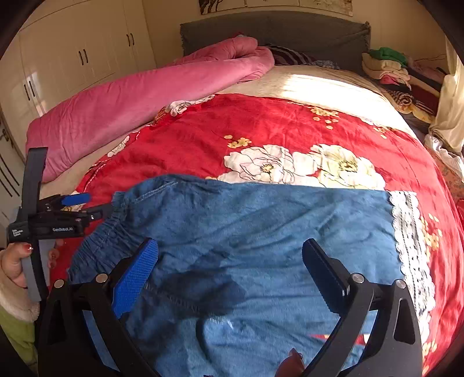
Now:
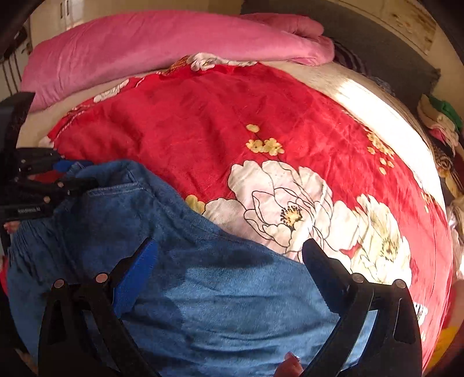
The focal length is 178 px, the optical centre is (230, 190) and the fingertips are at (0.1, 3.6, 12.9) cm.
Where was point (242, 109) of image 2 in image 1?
[217, 129]
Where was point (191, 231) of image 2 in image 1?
[214, 187]
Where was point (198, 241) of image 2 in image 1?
[220, 189]
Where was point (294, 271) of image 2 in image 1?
[277, 187]
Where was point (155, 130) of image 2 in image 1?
[170, 156]
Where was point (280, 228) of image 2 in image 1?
[262, 175]
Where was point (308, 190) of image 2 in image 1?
[273, 154]
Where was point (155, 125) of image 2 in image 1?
[168, 154]
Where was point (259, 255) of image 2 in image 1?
[254, 186]
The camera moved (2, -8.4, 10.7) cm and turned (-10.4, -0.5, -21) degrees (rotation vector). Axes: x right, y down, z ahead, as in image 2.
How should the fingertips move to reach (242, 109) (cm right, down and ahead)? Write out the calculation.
In image 1: (217, 129)
Lens distortion: too large to triangulate
Depth ≈ 24.7 cm
Right of the camera ≈ 1.7 cm
Down from the camera ≈ -12.2 cm
Offset = (right, down, depth) - fingertips = (1.7, -12.2, 24.7) - (0.1, 3.6, 12.9) = (1.6, -15.8, 11.8) cm
Between the fingers? no
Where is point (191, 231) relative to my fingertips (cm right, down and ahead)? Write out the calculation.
In image 1: (214, 187)
Lens distortion: small
Corrected for the turn = (214, 187) rotated by (10.4, 0.5, 21) degrees = (223, 150)
Disparity in y = 150 - 231 = -81 px
Pixels from centre = 150 - 190 = -40 px
Depth = (focal length * move down - pixels from centre * move ahead) / disparity = (178 * (-8.4) - (-40) * 10.7) / (-81) = (-1495.2 - (-428)) / (-81) = -1067.2 / (-81) = 13.2 cm
Right of the camera = (x - centre x) * depth / focal length = (191 - 230) * 13.2 / 178 = -2.9 cm
Down from the camera = (y - centre y) * depth / focal length = (231 - 190) * 13.2 / 178 = 3.0 cm
Offset = (right, down, depth) - fingertips = (-2.9, 3.0, 13.2) - (0.1, 3.6, 12.9) = (-3.0, -0.6, 0.3) cm
Between the fingers? maybe
